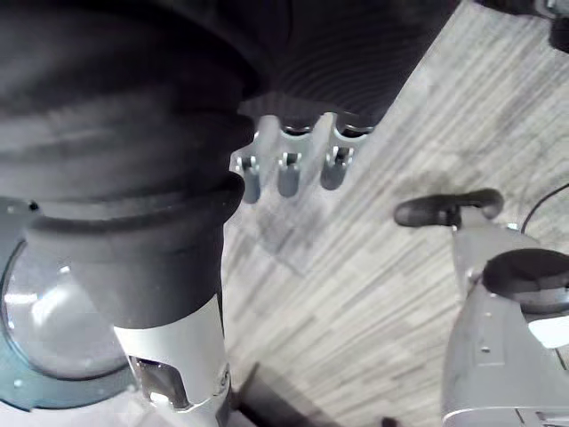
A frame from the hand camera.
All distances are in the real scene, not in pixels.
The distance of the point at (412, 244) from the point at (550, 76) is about 388 mm.
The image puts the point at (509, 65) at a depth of 452 mm.
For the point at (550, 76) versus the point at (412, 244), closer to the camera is the point at (550, 76).
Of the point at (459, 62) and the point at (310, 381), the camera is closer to the point at (459, 62).
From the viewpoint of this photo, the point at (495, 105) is 484 mm away.
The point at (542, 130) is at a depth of 470 mm.
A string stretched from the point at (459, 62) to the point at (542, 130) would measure 191 mm.
